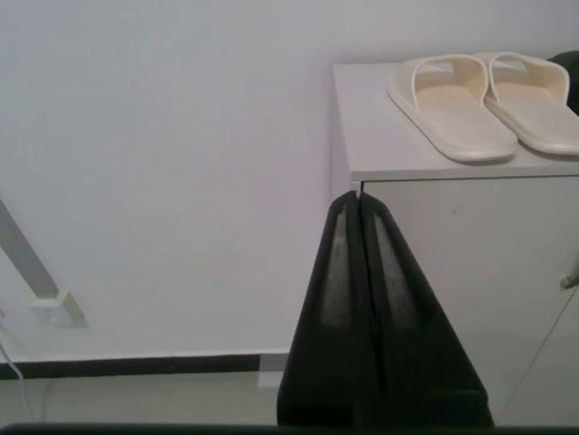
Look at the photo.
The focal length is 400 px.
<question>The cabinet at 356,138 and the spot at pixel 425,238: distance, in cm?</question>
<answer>10.0</answer>
